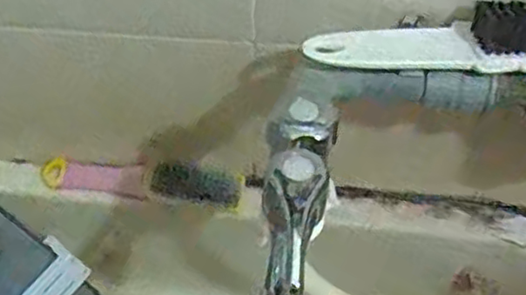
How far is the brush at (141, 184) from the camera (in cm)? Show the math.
Edge pixels: (41, 167), (243, 190)
Physical span across the view ≈ 18.1 cm
Span in the image = √((243 - 41)² + (190 - 167)²) = 203 px
Focal length ≈ 660 px
Depth = focal length · physical span / span in the image = 660 · 18.1 / 203 = 58.8 cm
